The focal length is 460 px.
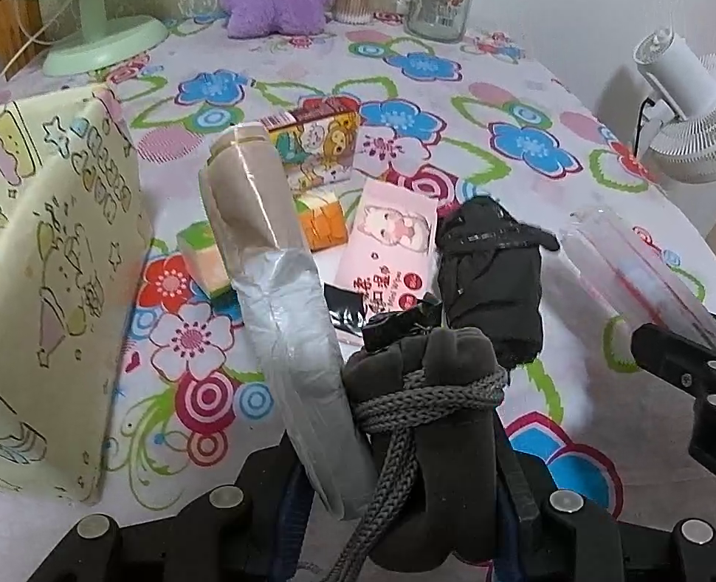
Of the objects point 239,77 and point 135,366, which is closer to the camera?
point 135,366

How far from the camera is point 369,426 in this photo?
0.092 metres

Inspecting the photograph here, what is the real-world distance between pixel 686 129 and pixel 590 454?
717 millimetres

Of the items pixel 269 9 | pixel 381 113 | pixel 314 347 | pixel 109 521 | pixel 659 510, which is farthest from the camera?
pixel 269 9

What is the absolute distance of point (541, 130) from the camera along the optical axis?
0.372 metres

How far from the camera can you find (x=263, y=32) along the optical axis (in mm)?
474

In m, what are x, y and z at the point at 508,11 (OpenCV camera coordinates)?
(0.239, -0.463, 0.617)

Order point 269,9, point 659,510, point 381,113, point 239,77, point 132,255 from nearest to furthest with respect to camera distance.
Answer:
point 659,510 < point 132,255 < point 381,113 < point 239,77 < point 269,9

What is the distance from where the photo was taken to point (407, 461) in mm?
88

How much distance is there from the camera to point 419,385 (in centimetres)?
9.1

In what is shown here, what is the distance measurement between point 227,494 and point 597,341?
20.7 cm

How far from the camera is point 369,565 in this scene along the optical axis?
143 mm

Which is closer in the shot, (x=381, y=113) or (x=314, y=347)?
(x=314, y=347)

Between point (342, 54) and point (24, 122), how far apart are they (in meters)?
0.361

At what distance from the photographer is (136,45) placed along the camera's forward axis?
0.442m

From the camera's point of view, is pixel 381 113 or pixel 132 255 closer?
pixel 132 255

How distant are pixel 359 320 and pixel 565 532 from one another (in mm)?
127

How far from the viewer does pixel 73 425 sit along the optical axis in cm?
13.2

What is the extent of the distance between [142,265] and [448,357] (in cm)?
18.8

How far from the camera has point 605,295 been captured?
0.183 meters

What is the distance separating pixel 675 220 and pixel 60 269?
40.3 centimetres

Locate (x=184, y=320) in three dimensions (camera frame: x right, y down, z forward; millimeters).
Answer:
(-84, 14, 209)

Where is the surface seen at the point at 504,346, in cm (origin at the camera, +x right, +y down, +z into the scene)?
(5.9, 2.3, 17.6)
